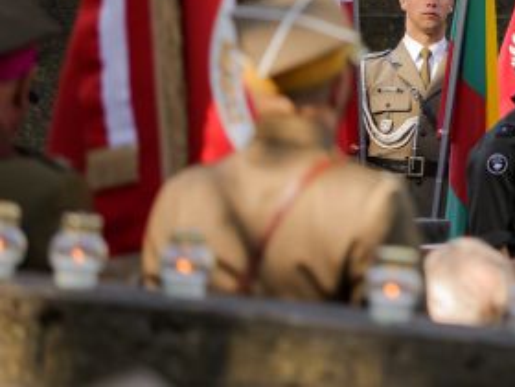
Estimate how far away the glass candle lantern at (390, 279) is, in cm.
819.0
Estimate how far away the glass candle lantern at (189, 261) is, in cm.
853.1
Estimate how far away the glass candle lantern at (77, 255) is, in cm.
859.6
